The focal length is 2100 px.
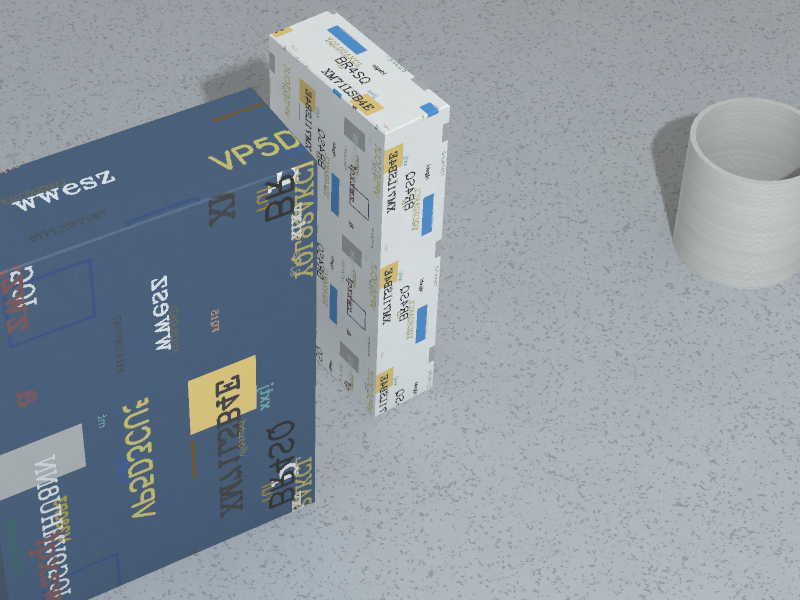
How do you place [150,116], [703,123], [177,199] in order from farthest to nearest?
[150,116] → [703,123] → [177,199]

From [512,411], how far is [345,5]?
0.37m

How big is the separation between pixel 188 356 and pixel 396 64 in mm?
180

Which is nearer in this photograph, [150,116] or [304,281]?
[304,281]

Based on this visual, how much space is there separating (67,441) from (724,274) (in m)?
0.42

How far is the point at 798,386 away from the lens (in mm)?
1123

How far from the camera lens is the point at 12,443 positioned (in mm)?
906

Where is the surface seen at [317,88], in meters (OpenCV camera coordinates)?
(-0.039, -0.101, 1.000)

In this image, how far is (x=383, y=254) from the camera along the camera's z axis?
1018mm

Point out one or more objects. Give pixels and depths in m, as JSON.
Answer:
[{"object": "box", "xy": [368, 203], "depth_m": 1.005}]

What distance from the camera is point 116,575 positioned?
100.2 centimetres

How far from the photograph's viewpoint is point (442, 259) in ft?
3.89

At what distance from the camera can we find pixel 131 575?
100.8cm

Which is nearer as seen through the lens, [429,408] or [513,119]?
[429,408]

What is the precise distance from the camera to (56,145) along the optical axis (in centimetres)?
124.9

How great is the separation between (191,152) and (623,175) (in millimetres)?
412

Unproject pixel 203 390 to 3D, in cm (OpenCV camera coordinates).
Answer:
(-8.9, 4.1, 95.2)

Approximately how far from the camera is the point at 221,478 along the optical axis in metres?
1.00
